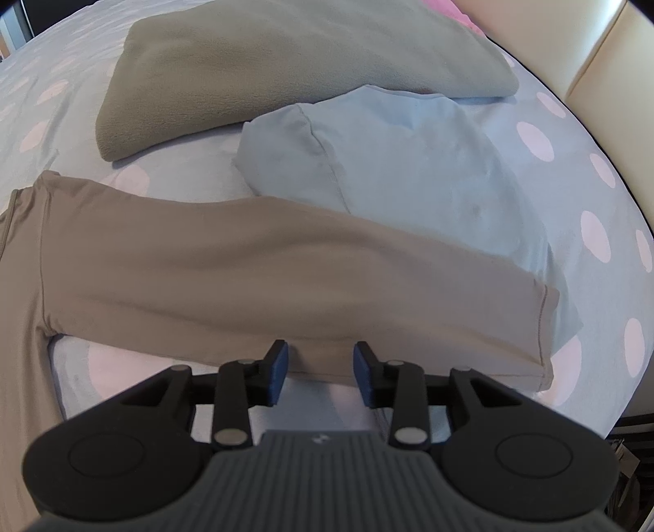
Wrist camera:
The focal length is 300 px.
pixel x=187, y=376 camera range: 0.08 meters.
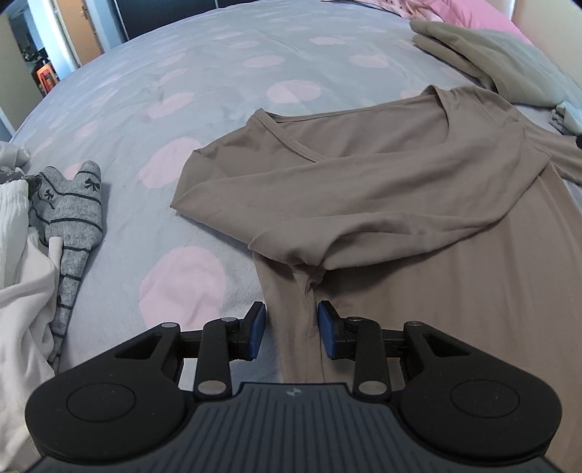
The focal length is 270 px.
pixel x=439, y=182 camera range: 0.20 meters.
